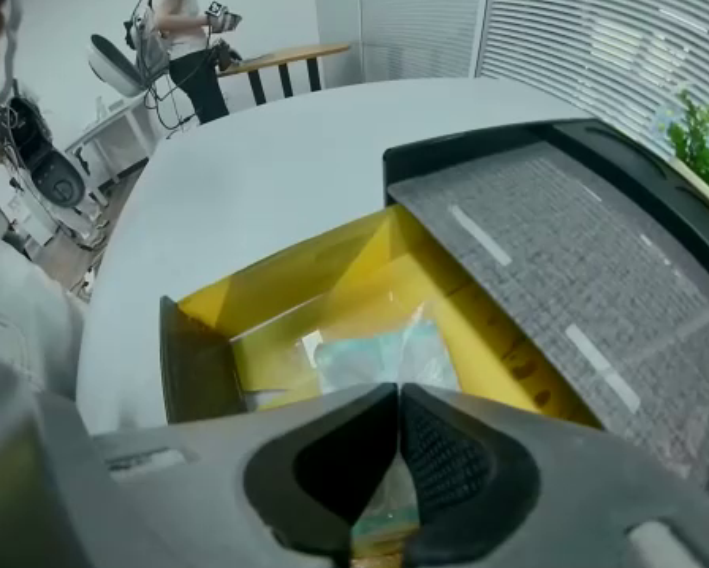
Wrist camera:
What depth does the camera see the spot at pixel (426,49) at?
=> Estimated at 32.3 inches.
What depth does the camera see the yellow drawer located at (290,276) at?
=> Estimated at 5.0 inches.
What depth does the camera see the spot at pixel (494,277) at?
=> Estimated at 3.0 inches.
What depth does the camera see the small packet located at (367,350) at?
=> Estimated at 5.2 inches.
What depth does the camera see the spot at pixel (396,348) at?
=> Estimated at 5.1 inches.
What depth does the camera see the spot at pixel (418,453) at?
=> Estimated at 3.6 inches.
